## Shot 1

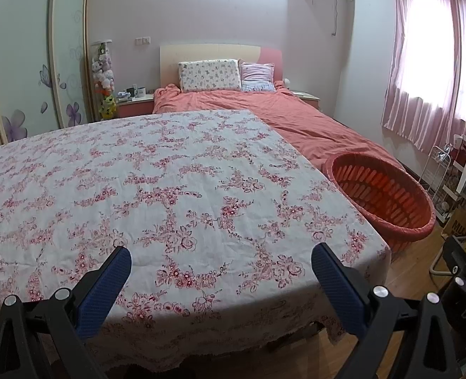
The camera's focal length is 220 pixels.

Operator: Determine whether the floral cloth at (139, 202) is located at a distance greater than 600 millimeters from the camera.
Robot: no
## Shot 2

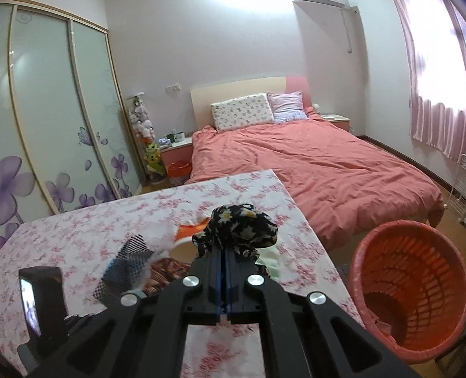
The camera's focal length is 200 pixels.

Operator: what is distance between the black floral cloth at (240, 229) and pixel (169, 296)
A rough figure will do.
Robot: about 58 millimeters
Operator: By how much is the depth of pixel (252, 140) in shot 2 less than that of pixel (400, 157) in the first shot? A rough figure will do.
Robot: 406 millimeters
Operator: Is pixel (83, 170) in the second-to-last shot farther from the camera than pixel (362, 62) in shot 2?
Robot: no
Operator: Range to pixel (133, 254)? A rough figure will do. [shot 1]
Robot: about 204 millimeters
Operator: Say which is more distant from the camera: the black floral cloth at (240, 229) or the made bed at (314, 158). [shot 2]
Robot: the made bed
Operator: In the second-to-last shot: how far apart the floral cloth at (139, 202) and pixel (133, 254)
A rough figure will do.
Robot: about 87 millimeters
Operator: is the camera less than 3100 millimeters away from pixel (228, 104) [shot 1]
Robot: yes
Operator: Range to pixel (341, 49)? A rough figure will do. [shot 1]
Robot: about 2530 millimeters
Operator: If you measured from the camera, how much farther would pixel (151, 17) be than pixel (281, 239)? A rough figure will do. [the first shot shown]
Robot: about 1514 millimeters
